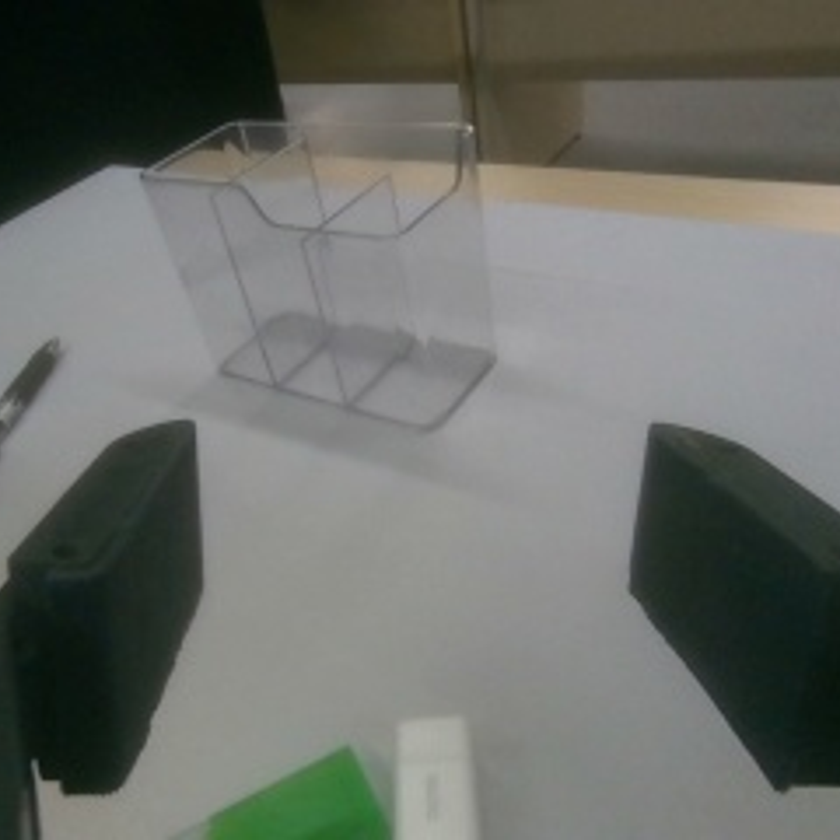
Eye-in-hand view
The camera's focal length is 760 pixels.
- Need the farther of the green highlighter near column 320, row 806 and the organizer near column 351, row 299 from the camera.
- The organizer.
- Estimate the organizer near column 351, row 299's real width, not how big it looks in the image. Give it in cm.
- 13.2 cm.
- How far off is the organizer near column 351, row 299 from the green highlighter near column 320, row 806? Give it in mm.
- 170 mm.
